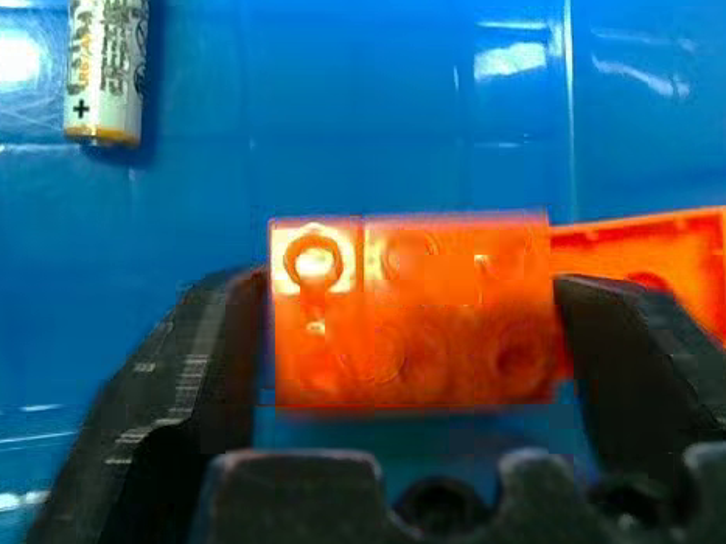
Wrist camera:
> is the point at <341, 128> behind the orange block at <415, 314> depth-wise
yes
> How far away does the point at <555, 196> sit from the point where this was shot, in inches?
About 6.0 inches.
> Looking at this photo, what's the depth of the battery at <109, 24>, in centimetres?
The camera is 12.0 centimetres from the battery at <109, 24>.
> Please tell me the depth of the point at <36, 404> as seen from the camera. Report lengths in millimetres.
It's 123 millimetres away.
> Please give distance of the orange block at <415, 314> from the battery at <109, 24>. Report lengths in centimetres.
approx 8.3 centimetres
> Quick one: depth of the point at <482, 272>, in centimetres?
10.3 centimetres, roughly.
